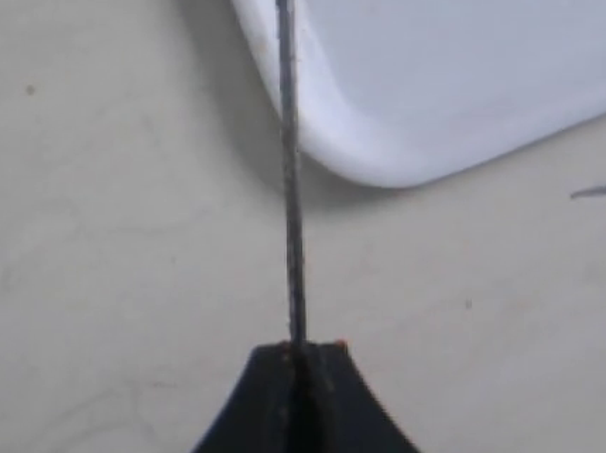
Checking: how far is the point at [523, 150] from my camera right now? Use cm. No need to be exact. 19 cm.
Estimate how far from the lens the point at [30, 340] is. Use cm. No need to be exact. 17 cm.
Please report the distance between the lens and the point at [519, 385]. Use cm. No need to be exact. 18 cm.
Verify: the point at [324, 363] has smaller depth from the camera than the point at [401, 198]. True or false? True.
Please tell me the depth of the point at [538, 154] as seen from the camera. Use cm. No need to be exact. 19 cm.
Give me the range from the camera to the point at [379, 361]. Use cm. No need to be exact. 18 cm.
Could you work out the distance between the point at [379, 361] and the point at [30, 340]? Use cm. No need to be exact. 9 cm.
